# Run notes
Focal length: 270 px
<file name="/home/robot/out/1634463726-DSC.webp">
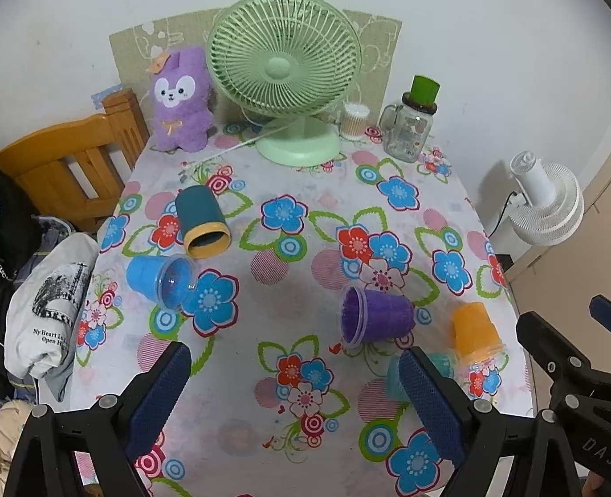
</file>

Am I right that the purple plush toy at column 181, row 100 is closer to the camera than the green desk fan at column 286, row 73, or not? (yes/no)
no
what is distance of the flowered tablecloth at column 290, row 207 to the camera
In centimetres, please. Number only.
44.7
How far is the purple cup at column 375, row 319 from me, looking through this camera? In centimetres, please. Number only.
28.5
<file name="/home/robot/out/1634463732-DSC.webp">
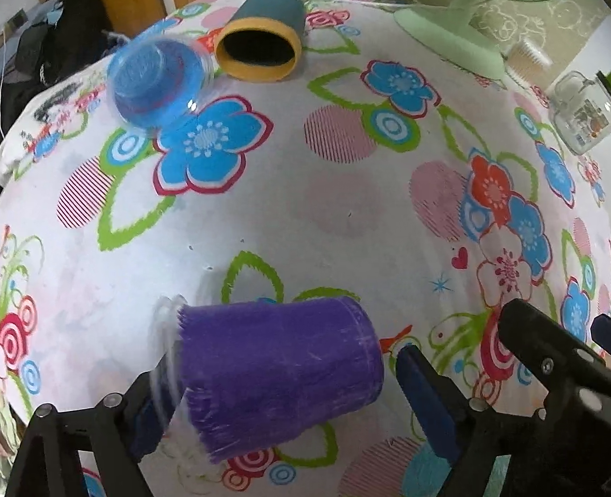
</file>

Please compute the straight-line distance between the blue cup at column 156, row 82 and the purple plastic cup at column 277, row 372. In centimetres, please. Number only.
21.9
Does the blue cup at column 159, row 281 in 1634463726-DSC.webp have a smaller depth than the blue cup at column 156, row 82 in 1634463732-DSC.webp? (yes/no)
no
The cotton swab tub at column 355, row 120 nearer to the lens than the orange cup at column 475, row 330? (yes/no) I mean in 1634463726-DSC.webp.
no
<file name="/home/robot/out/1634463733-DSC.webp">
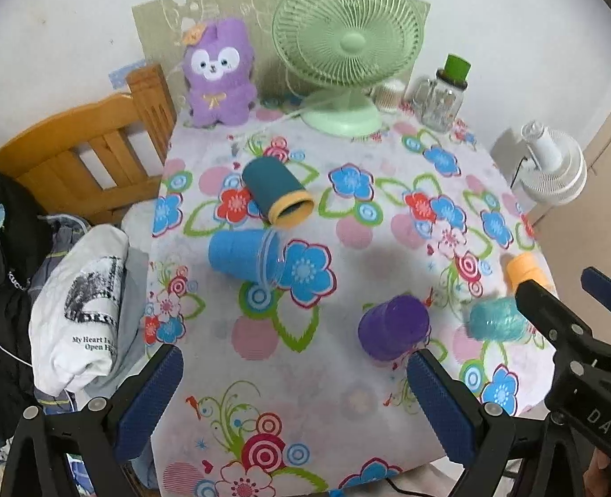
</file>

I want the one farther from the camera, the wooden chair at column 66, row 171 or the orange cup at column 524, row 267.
wooden chair
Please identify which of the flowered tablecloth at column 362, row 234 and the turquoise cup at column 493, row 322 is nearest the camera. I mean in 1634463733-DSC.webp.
turquoise cup
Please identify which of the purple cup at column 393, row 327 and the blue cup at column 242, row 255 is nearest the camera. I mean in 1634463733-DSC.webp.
purple cup
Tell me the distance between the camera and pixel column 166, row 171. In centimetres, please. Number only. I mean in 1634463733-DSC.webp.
43.9
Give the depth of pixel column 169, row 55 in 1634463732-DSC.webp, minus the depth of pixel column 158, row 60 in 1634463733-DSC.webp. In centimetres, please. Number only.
-27.1
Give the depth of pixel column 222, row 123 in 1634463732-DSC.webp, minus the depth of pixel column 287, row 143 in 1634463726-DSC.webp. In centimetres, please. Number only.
-33.1
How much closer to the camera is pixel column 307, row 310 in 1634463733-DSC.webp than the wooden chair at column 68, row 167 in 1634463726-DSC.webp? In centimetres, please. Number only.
22.5
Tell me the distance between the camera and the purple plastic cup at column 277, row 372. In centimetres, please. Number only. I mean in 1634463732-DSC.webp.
8.2
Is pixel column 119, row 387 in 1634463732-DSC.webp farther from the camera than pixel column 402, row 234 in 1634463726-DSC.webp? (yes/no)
no
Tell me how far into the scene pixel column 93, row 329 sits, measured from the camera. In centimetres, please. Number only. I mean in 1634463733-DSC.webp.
35.8
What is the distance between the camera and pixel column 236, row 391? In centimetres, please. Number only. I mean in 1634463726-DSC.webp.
28.8
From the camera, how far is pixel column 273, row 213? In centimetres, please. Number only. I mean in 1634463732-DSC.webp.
16.3
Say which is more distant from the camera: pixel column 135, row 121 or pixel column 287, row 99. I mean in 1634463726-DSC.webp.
pixel column 135, row 121
